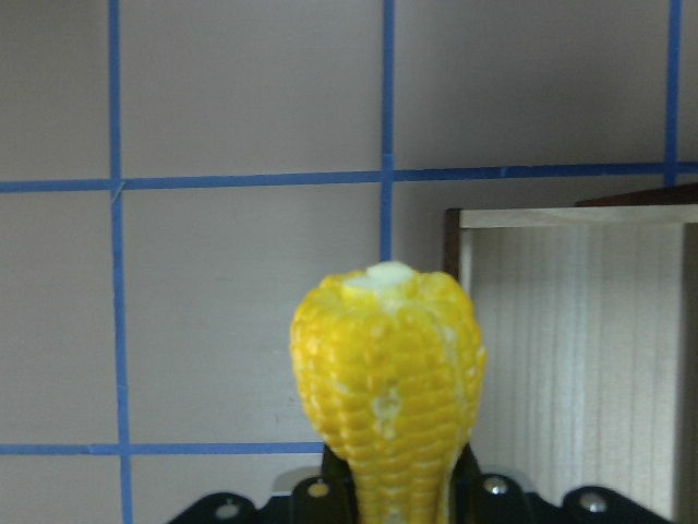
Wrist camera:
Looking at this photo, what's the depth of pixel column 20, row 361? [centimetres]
45.4 cm
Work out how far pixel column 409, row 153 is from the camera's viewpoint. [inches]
16.8 in
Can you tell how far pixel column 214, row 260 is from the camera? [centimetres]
44.1 cm
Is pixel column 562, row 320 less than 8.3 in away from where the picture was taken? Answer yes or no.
no
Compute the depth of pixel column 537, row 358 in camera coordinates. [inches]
16.9 in
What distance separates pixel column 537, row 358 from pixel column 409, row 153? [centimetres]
20.5 cm
